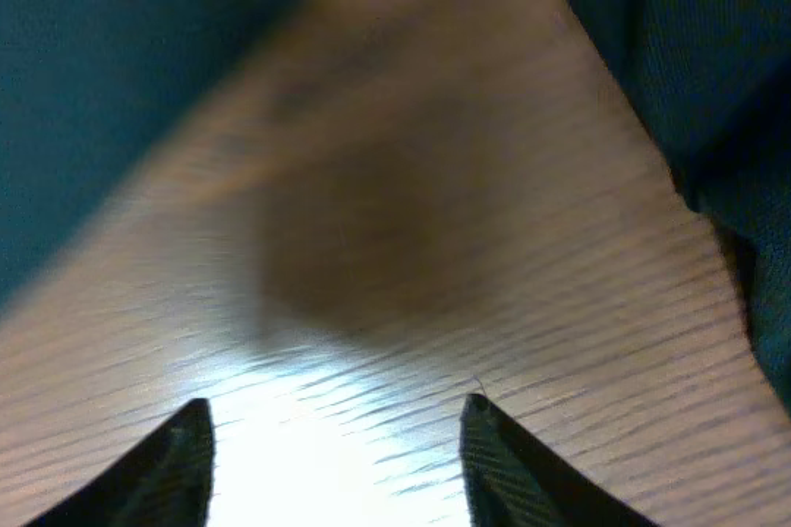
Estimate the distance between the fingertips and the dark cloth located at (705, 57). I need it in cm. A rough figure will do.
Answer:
about 12 cm
